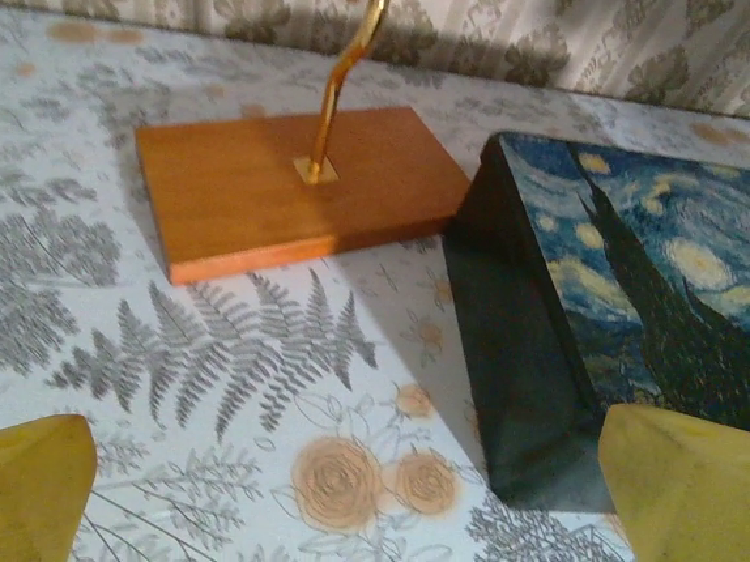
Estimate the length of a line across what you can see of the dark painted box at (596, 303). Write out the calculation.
Physical size ≈ 19.0 cm
Endpoints: (596, 145), (596, 511)
Apparent size = 511 - 145 = 366 px
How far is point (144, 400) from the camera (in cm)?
23.3
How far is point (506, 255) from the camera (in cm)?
24.6
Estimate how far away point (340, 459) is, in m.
0.23
